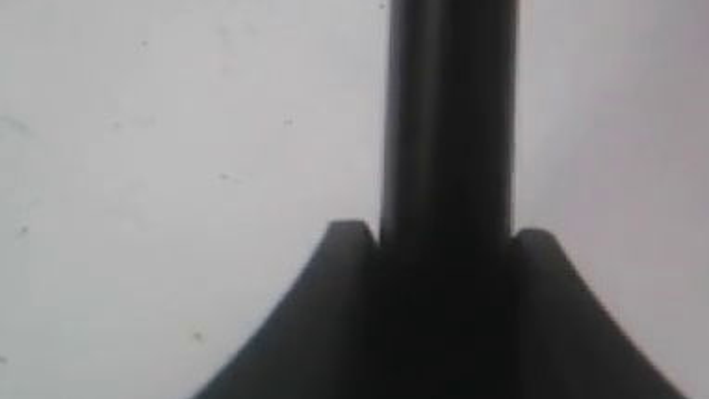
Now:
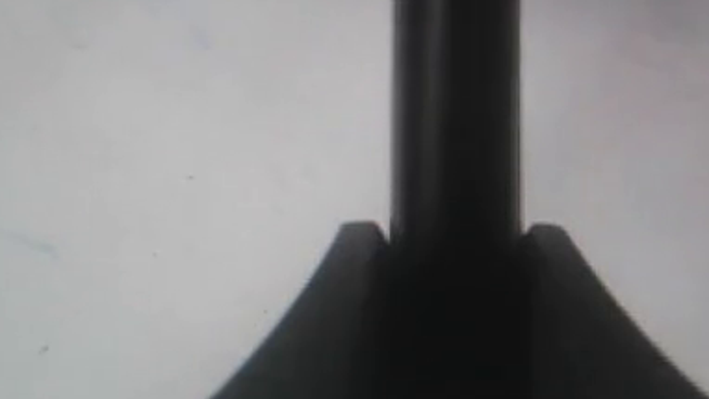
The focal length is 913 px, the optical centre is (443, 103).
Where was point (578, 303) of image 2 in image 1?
on the gripper
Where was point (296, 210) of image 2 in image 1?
[238, 80]
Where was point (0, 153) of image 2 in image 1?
out of view
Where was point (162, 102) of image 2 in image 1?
out of view
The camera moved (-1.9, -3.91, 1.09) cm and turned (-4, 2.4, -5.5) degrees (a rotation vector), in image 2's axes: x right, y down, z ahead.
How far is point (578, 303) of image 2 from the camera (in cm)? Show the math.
Match in image 1: it moves with the camera, so can't triangulate
Depth ≈ 9.5 cm
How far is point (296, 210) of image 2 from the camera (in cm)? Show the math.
Match in image 1: (238, 80)
Lens distortion: small
With the camera's turn undone = (238, 80) rotated by (4, -2.4, 5.5) degrees = (203, -6)
Disparity in y = -6 - 210 = -216 px
Pixels from centre = -6 - 103 = -109 px
Depth = (focal length * move down - pixels from centre * move ahead) / disparity = (913 * (-3.91) - (-109) * 1.09) / (-216) = (-3569.83 - (-118.81)) / (-216) = -3451.02 / (-216) = 16.0 cm
